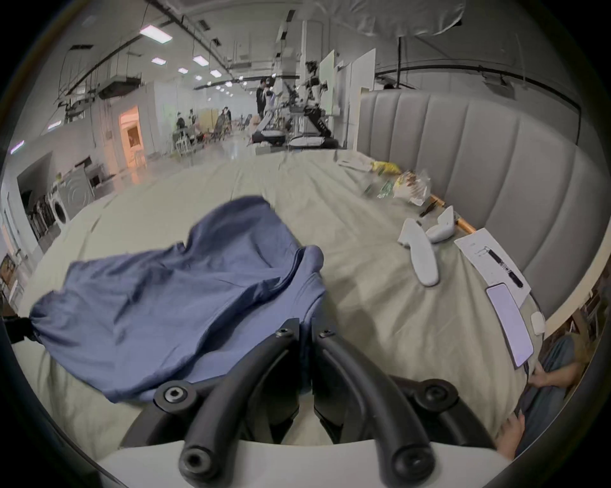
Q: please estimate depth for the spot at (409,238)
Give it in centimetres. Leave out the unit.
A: 28.1
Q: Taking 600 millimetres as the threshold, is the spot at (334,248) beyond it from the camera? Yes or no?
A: no
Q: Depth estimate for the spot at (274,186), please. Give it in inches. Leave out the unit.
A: 19.1
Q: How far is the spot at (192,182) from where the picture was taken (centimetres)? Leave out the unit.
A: 55.2
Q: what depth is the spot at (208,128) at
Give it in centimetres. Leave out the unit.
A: 483.7
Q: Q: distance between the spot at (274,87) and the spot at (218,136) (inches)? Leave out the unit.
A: 137.8
